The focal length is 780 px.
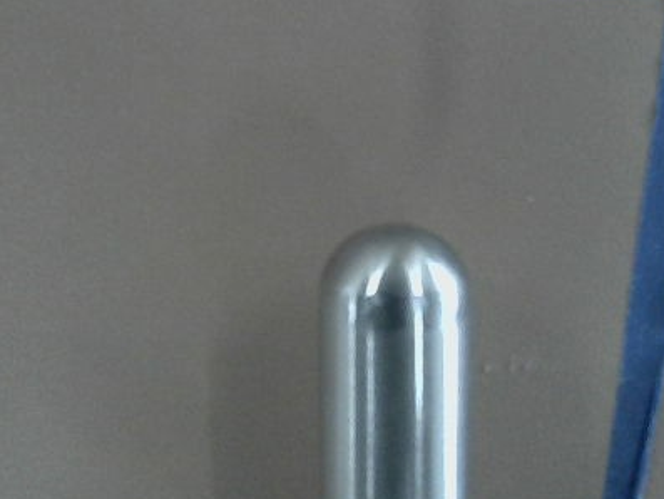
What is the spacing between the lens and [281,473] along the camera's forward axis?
172 mm

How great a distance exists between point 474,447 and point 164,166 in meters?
0.09

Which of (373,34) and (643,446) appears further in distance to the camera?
(643,446)

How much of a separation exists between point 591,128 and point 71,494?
0.444 feet

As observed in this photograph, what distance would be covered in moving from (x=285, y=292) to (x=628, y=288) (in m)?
0.07

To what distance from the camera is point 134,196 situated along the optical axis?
0.517 feet

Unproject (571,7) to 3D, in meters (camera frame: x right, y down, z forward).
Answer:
(0.046, -0.046, 0.147)

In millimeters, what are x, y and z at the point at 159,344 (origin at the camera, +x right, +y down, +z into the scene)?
(-36, 20, 166)

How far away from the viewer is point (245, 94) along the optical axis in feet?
0.50

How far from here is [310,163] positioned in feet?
0.51

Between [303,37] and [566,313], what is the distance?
0.255ft

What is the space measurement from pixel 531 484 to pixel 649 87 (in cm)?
8.7

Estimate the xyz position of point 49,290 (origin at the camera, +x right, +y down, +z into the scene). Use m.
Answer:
(-0.059, 0.008, 0.163)

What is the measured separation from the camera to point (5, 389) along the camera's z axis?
169mm

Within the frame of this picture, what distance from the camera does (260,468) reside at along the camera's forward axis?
0.17 m

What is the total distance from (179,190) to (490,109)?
0.06m

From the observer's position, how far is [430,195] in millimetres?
156

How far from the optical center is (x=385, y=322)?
0.499 ft

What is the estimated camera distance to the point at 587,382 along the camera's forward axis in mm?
166
